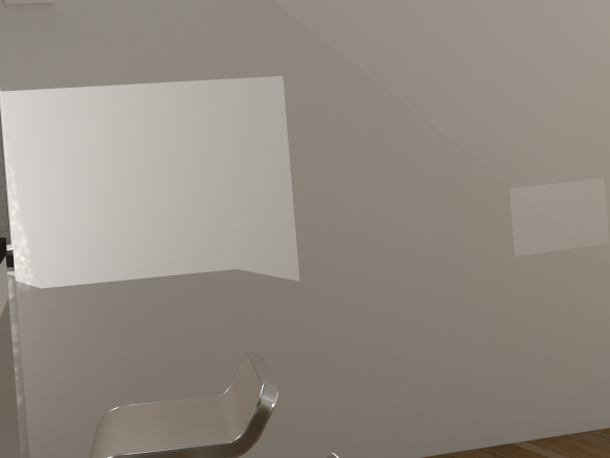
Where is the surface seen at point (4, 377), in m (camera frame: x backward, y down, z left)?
(-3.03, 0.48, 0.98)

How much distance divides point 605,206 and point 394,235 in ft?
3.29

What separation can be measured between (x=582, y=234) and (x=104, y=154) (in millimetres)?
2104

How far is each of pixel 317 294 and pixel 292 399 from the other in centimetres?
44

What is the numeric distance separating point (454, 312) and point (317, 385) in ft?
2.19

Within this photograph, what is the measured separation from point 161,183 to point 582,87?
190 centimetres

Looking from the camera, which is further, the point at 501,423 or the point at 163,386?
the point at 501,423

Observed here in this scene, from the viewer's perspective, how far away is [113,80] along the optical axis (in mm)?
3566

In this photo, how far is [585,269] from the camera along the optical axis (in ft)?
13.6

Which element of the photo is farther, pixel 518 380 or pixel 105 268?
pixel 518 380

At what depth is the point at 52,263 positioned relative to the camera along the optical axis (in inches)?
140

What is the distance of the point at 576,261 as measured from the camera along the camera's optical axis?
4118 mm

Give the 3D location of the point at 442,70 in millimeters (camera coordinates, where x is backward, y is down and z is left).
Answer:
(-3895, -673, -585)

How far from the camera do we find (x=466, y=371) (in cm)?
403

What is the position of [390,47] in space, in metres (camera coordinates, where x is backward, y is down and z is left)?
(-3.83, -0.76, -0.36)

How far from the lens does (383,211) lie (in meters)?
3.88

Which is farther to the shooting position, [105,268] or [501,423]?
[501,423]

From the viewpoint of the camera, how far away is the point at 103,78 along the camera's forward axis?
356 centimetres

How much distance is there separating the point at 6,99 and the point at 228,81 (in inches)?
33.5

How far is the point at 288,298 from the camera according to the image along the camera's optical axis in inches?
150

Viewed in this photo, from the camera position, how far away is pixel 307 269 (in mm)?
3816
